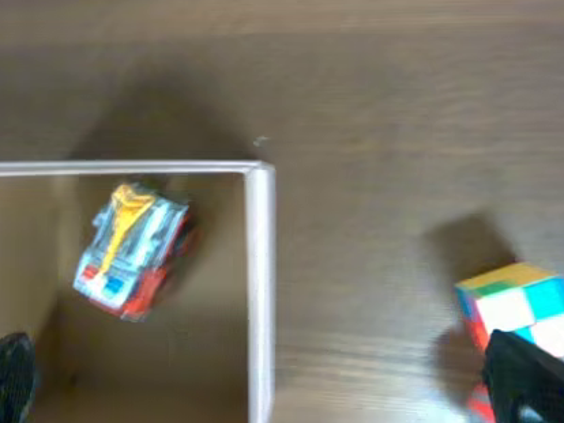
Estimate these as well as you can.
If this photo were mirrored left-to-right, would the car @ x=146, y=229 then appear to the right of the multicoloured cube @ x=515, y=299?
Yes
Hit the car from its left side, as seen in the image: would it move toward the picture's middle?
Yes
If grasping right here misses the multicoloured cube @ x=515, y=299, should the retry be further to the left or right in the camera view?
Right
